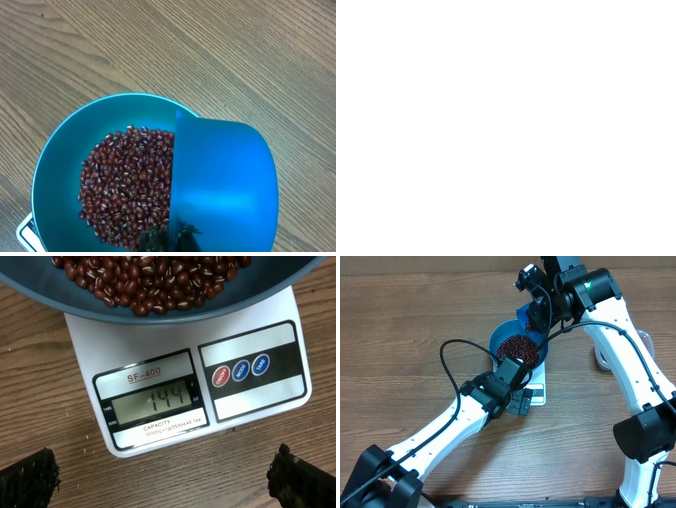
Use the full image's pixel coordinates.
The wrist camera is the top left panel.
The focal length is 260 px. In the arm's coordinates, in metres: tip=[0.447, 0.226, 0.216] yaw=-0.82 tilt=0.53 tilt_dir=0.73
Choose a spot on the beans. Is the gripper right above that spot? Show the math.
Beans: at (126, 187)
Spot straight below the gripper: (174, 193)
Offset right in the picture: about -0.048 m
Offset up in the picture: about 0.010 m
Picture right, in the arm's axes = (cos(yaw), sin(yaw)) = (cos(-0.82), sin(-0.82)) = (0.682, -0.731)
Picture up, in the arm's axes = (-sin(yaw), cos(yaw)) = (0.731, 0.682)
Move = offset right * picture right + offset up * picture up = -0.048 * (0.682, -0.731) + 0.010 * (0.731, 0.682) = (-0.025, 0.042) m
New position = tip + move = (0.447, 0.226) + (-0.025, 0.042) = (0.422, 0.268) m
Distance to move = sqrt((-0.025)^2 + 0.042^2) = 0.049 m
Lined up (within 0.02 m)? 0.049 >= 0.02, so no
